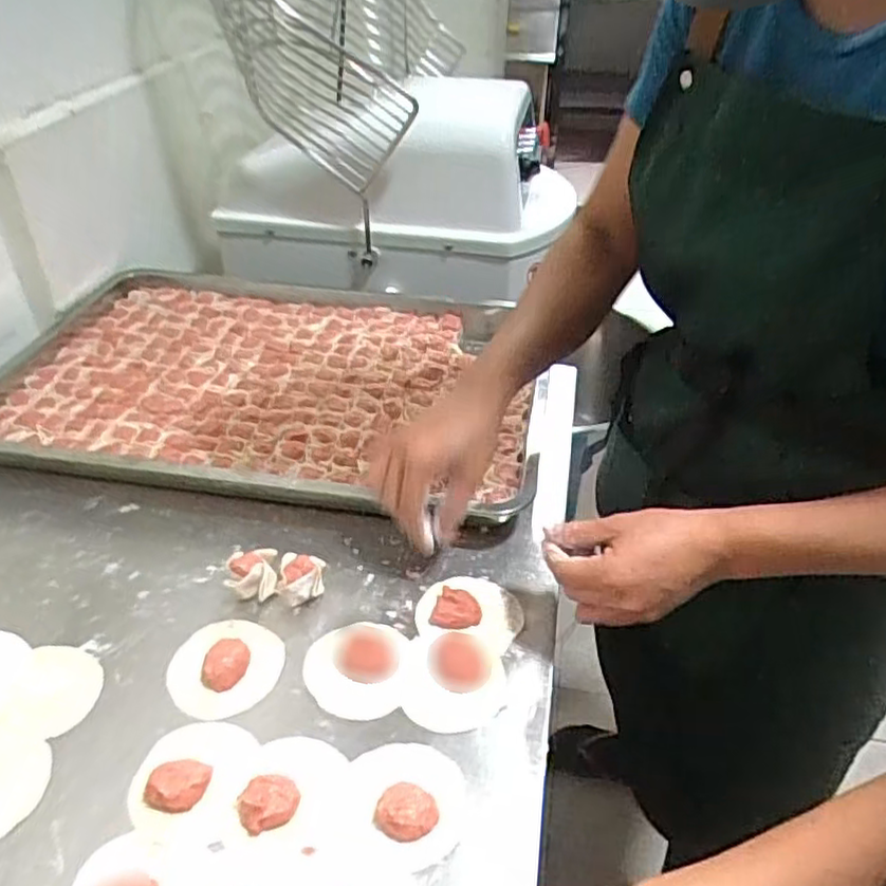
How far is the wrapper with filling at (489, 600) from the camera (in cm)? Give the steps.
Endpoints: (419, 600), (523, 624)
Physical span ≈ 8.9 cm
Span in the image = √((523 - 419)² + (624 - 600)²) = 107 px
Focal length ≈ 730 px
Distance = focal length × physical span / span in the image = 730 × 8.9 / 107 = 60.7 cm
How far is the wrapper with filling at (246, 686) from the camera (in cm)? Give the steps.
Endpoints: (166, 669), (283, 668)
Physical span ≈ 8.8 cm
Span in the image = √((283 - 166)² + (669 - 668)²) = 117 px
Distance = focal length × physical span / span in the image = 730 × 8.8 / 117 = 54.9 cm
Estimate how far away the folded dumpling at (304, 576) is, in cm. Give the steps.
Endpoints: (292, 552), (292, 607)
Physical span ≈ 4.6 cm
Span in the image = 607 - 552 = 55 px
Distance = focal length × physical span / span in the image = 730 × 4.6 / 55 = 61.1 cm
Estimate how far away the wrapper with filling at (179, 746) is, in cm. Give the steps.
Endpoints: (214, 722), (161, 843)
Physical span ≈ 8.7 cm
Span in the image = √((214 - 161)² + (843 - 722)²) = 132 px
Distance = focal length × physical span / span in the image = 730 × 8.7 / 132 = 48.1 cm
